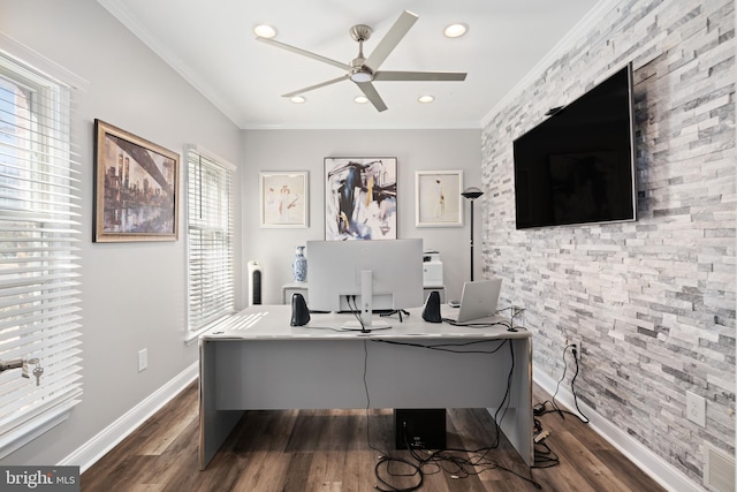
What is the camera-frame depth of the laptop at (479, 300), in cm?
210.9
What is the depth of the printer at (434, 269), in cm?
391.2
